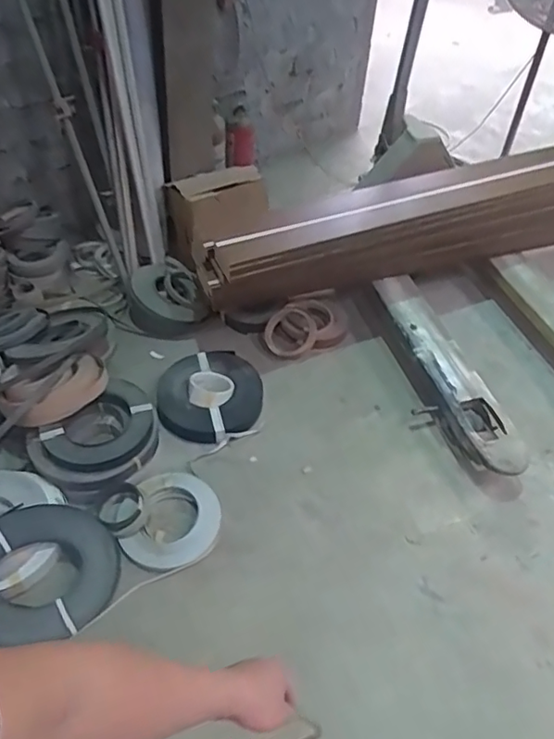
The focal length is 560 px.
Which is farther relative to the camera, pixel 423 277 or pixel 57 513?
pixel 423 277

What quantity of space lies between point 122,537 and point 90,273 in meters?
1.407

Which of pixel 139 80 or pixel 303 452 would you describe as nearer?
pixel 303 452

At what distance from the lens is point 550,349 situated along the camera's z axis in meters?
2.175

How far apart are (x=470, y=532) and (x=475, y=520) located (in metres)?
0.042

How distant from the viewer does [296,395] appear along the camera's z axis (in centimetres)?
196.2

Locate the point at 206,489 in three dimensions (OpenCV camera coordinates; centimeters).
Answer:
(-21.0, 35.6, 167.5)

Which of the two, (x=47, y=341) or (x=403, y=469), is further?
(x=47, y=341)

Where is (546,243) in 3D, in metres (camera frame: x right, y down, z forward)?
(1.166, -0.548, 2.447)

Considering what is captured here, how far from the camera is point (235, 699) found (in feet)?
1.860

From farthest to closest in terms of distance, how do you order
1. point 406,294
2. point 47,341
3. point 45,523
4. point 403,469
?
point 406,294 > point 47,341 > point 403,469 > point 45,523

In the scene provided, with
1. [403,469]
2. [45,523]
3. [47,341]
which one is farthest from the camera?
[47,341]

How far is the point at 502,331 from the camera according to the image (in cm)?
223.9

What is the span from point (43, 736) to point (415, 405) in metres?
1.650

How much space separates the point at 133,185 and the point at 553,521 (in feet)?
6.371

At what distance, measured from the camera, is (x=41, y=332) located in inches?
76.90

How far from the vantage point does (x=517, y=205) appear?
7.016ft

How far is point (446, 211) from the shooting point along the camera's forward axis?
1.988m

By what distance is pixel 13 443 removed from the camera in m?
1.723

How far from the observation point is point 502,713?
1.339 m

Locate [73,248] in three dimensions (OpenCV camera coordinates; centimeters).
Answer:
(-94.6, -56.2, 262.7)

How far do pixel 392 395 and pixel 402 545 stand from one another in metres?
0.528

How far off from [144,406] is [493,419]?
112.8 cm
